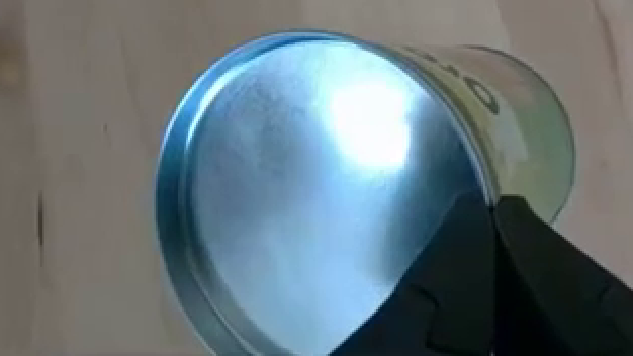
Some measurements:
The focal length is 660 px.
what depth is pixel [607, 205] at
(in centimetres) About 29.5 cm.
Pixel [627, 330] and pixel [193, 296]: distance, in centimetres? About 8.9 cm.
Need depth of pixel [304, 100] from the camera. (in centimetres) About 12.2 cm.
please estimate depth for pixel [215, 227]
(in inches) About 5.2 in.
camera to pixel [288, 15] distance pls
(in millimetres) About 330 mm.
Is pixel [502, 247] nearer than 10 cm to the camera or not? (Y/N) Y.
